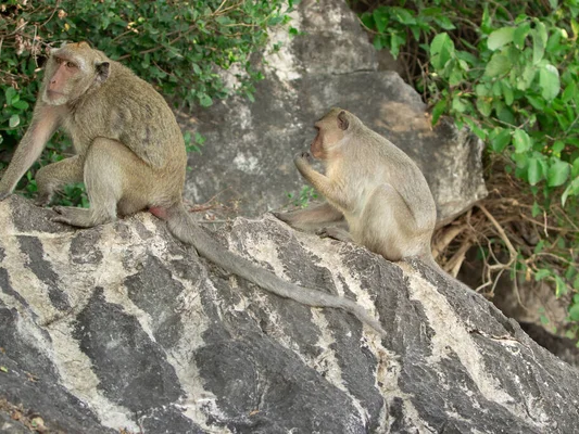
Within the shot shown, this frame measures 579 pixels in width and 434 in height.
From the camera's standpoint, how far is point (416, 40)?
24.5 ft

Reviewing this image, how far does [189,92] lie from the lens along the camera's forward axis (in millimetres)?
6078

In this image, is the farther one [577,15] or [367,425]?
[577,15]

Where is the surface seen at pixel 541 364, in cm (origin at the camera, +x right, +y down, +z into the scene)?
(124, 73, 435)

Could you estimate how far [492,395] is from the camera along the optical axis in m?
3.98

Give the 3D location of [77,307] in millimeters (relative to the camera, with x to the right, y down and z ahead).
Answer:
(-873, 374, 3630)

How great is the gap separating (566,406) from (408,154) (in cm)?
321

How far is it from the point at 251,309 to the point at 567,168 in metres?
3.27

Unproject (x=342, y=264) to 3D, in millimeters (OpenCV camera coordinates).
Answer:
(268, 238, 4430)

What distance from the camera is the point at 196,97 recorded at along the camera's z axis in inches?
248

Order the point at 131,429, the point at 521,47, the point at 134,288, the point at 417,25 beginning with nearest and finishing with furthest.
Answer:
the point at 131,429 < the point at 134,288 < the point at 521,47 < the point at 417,25

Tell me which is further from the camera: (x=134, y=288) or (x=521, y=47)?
(x=521, y=47)

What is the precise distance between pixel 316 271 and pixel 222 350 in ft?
3.03

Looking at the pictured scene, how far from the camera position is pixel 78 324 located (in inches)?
140

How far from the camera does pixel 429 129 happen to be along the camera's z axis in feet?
23.2

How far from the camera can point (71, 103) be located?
4741 mm

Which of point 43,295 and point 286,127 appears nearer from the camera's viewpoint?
point 43,295

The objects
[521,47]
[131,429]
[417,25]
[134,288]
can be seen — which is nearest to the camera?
[131,429]

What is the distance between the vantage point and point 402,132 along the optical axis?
7.06 meters

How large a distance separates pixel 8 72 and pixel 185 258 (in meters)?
1.70

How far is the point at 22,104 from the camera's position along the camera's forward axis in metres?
5.20

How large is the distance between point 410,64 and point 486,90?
1525 mm

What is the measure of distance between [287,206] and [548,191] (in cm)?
222
